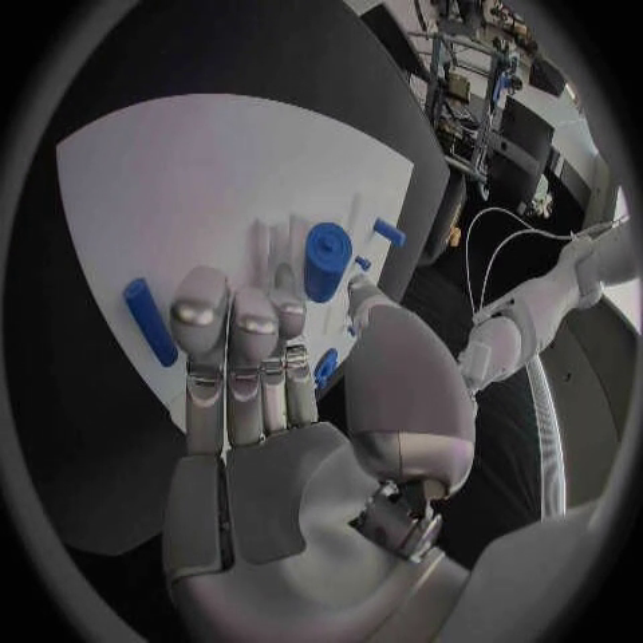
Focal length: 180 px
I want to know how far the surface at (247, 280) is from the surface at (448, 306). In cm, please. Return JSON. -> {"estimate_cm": 221.5}
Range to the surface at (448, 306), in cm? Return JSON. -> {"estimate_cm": 171.6}
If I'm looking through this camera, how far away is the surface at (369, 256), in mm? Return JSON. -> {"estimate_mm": 265}
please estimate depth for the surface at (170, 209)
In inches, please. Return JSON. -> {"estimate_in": 2.8}
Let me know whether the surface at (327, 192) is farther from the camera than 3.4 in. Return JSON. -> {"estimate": true}
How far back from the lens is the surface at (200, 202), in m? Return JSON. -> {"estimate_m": 0.082}
